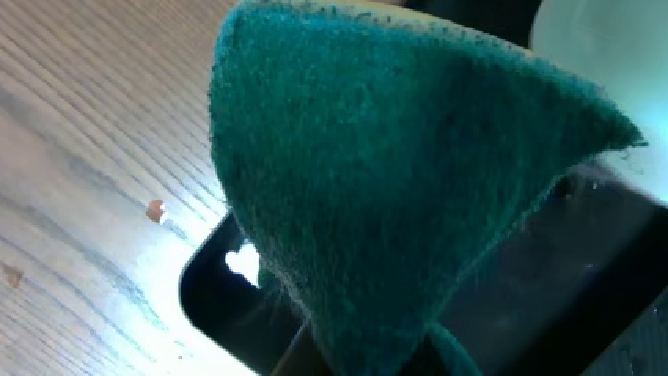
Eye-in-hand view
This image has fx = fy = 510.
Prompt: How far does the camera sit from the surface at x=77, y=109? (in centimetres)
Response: 28.6 centimetres.

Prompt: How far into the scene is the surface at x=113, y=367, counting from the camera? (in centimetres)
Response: 31.8 centimetres.

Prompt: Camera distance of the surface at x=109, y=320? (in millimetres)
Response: 312 millimetres.

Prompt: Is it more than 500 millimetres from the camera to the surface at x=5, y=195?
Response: No.

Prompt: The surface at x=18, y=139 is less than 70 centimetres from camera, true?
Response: Yes.

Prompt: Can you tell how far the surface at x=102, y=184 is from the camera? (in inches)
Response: 11.6 inches.

